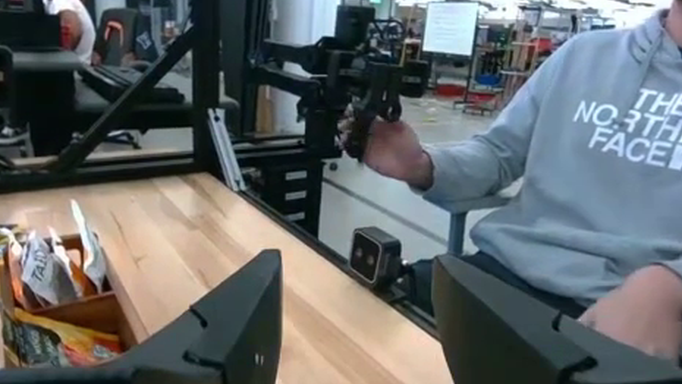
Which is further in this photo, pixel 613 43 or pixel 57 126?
pixel 57 126

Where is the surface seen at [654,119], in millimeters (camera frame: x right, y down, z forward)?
(368, -85, 570)

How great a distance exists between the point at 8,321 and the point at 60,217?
14.16 inches

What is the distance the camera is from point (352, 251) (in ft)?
1.650

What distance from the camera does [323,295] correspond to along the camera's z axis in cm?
47.1

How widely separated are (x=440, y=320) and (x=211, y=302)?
0.049 metres

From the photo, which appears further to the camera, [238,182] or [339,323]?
[238,182]

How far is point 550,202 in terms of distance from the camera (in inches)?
25.61

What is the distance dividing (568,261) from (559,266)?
0.039 ft

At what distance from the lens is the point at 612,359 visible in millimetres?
63

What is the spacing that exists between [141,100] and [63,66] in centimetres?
34.3

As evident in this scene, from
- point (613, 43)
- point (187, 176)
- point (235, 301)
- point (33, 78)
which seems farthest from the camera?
point (33, 78)

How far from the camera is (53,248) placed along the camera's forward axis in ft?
1.019

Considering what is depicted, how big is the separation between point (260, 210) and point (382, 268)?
249 millimetres

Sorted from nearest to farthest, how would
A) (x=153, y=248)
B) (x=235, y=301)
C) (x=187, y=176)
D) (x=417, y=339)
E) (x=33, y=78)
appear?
(x=235, y=301) < (x=417, y=339) < (x=153, y=248) < (x=187, y=176) < (x=33, y=78)

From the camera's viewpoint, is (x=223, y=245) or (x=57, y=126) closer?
(x=223, y=245)

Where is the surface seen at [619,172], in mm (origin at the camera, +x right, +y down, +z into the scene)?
(337, -24, 588)

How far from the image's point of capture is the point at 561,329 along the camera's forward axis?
0.234 feet

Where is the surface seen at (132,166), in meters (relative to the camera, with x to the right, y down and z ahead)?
(-0.327, -0.040, 0.730)

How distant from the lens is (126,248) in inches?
20.67

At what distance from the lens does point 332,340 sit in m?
0.403

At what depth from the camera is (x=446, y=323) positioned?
0.098 m

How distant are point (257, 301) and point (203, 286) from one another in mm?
417
